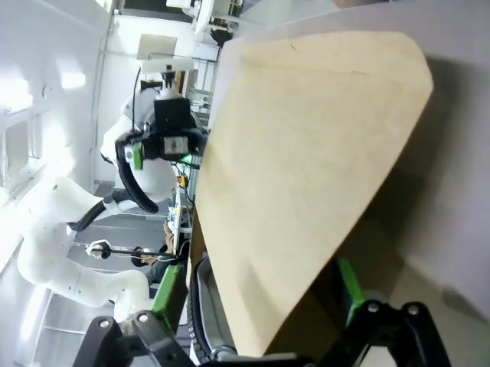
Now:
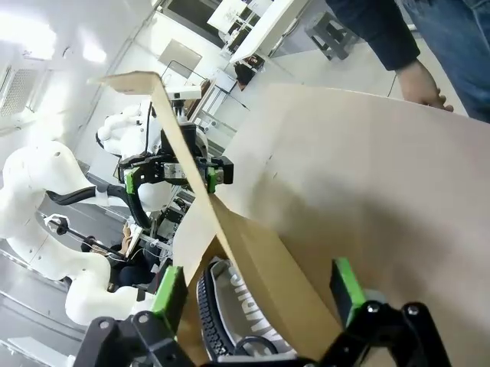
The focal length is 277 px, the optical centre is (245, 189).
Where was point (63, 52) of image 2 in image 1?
[42, 92]
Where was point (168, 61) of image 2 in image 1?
[146, 55]
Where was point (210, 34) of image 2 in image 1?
[175, 14]
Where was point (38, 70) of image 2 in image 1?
[26, 120]
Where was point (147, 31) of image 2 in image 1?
[114, 37]
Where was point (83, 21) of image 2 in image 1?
[48, 57]
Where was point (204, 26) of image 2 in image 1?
[166, 9]
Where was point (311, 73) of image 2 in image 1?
[283, 12]
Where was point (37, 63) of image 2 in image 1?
[22, 115]
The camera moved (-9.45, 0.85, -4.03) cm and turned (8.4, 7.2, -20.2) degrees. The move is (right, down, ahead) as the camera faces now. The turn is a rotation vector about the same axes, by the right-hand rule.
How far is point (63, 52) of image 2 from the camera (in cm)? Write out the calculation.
In image 1: (42, 92)
Lens distortion: too large to triangulate
Depth by eye ≈ 246.0 cm
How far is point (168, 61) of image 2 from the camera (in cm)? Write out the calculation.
In image 1: (146, 55)
Lens distortion: too large to triangulate
Depth by eye ≈ 506.1 cm
